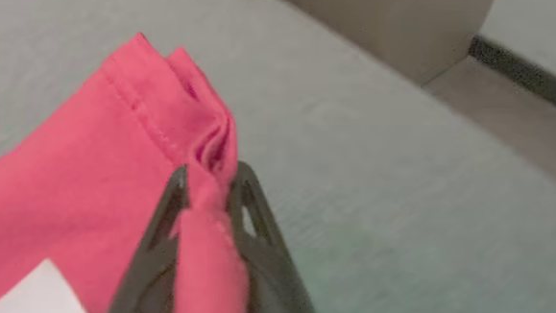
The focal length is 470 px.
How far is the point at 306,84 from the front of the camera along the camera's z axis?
24.4cm

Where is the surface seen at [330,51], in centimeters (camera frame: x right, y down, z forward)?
(2.8, -5.7, 26.3)

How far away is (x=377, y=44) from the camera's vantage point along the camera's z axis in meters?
0.598

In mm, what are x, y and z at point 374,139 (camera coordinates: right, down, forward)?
(42, -8, 221)

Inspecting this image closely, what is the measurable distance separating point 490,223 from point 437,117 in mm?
56

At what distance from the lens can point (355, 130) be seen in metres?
0.225

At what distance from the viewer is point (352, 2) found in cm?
58.6

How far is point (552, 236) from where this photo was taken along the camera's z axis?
0.643ft

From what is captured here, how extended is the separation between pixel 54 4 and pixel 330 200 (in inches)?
8.61

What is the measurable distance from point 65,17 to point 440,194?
0.229m

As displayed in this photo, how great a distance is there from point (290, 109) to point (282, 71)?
0.096 feet

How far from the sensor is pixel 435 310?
0.577 ft

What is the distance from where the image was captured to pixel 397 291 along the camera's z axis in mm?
179

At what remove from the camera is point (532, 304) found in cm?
17.9

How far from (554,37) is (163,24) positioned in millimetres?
598

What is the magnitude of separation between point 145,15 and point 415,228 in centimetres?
19.3

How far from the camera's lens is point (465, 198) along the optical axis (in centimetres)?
20.5

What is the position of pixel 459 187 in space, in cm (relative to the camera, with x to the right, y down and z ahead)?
(7.4, 1.3, 20.8)
